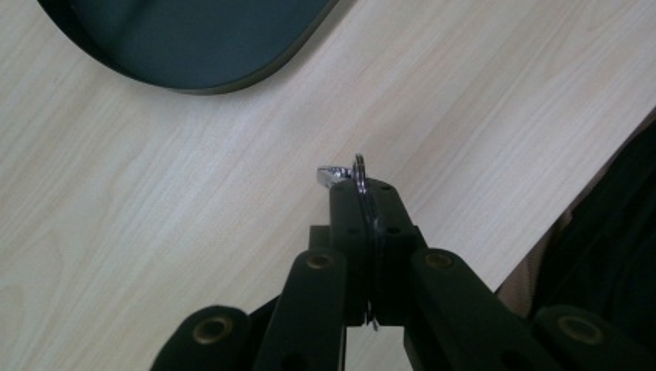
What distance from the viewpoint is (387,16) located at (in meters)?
0.201

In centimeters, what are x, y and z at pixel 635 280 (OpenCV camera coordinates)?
(25.3, 7.8, 27.6)

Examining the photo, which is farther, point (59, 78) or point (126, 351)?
point (126, 351)

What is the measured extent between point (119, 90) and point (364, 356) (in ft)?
0.766

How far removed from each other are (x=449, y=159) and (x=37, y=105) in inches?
9.85

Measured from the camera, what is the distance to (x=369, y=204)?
10.4cm

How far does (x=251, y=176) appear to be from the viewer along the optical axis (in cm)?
20.9

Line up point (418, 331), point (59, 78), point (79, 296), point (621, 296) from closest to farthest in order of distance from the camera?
point (418, 331), point (59, 78), point (79, 296), point (621, 296)

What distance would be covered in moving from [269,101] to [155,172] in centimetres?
8.2

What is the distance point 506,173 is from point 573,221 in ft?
0.392

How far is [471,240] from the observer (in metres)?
0.226

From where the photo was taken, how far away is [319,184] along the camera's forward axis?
0.700ft

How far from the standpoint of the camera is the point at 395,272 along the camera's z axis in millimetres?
82

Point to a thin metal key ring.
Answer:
(359, 173)

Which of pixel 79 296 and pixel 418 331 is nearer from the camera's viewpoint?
pixel 418 331

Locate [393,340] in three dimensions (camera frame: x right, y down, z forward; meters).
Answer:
(0.046, 0.109, 0.235)

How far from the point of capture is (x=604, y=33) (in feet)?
0.699

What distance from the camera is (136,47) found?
19.2cm
